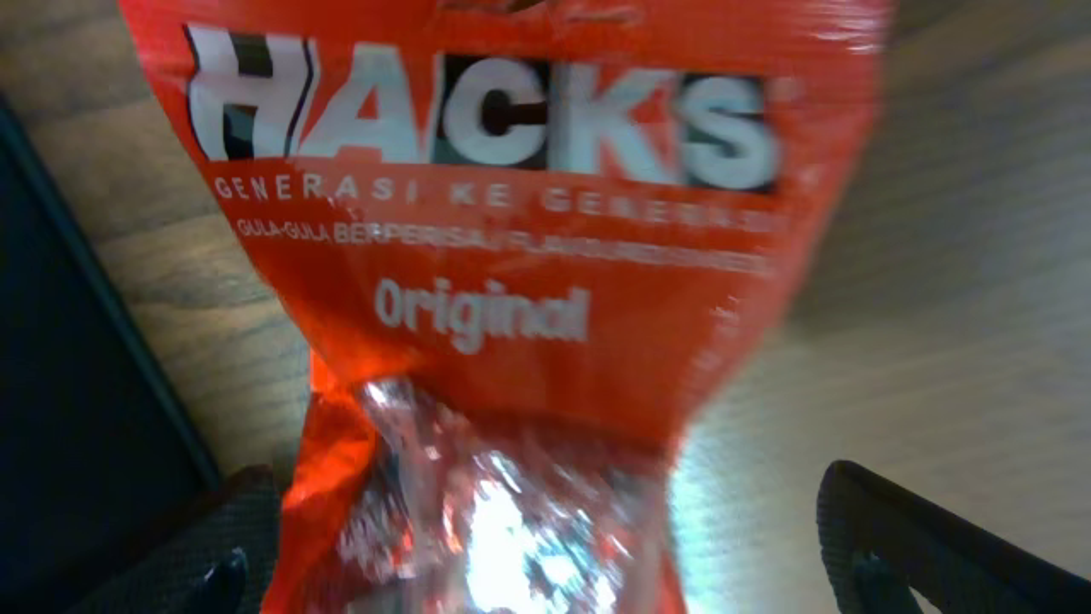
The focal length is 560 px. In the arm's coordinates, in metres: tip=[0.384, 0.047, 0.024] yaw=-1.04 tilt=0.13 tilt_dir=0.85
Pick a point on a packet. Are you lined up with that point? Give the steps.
Packet: at (524, 179)
Going straight down, the gripper lands at: (539, 507)
Offset right in the picture ≈ -0.003 m
Offset up in the picture ≈ 0.055 m
Picture right, in the arm's axes = (cos(yaw), sin(yaw)) = (cos(-1.04), sin(-1.04)) = (0.506, -0.862)
Picture up, in the arm's axes = (-sin(yaw), cos(yaw)) = (0.862, 0.506)
Move = offset right · picture right + offset up · picture up = -0.003 · (0.506, -0.862) + 0.055 · (0.862, 0.506) = (0.046, 0.030) m
Target = tip + move = (0.384, 0.047) + (0.046, 0.030) = (0.430, 0.077) m
Distance to move = √(0.046² + 0.030²) = 0.055 m
Lined up (within 0.02 m)? 0.055 ≥ 0.02, so no
